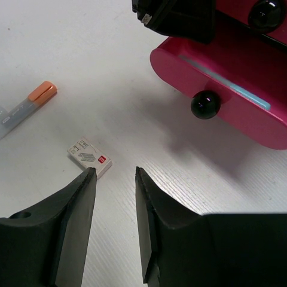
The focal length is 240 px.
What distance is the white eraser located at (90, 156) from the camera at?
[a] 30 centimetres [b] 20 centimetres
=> a
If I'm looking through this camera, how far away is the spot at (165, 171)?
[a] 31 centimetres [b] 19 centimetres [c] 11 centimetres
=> a
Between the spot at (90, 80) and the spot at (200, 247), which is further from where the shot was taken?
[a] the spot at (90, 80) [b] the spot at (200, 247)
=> a
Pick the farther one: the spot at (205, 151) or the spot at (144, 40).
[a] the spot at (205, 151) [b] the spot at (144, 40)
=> b
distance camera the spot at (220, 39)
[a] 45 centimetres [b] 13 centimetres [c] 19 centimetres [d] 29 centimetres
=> d
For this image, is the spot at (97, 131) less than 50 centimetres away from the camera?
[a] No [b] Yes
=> b
